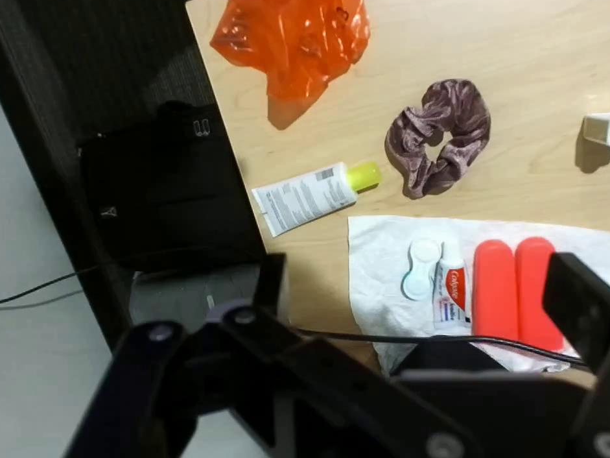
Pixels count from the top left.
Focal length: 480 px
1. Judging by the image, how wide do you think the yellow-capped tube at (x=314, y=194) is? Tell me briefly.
I'd estimate 4.4 cm.
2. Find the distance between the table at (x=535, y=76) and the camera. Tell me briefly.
The table sits about 42.5 cm away.
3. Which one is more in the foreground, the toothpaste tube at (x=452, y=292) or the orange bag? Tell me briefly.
That would be the orange bag.
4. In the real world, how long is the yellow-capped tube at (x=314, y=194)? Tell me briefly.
Roughly 12.6 cm at its longest.
